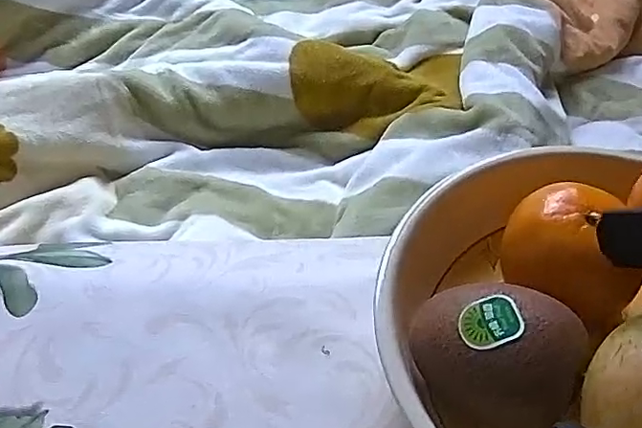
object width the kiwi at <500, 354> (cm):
6.0
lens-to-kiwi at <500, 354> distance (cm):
21.6
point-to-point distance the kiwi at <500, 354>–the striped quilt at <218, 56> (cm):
54.7
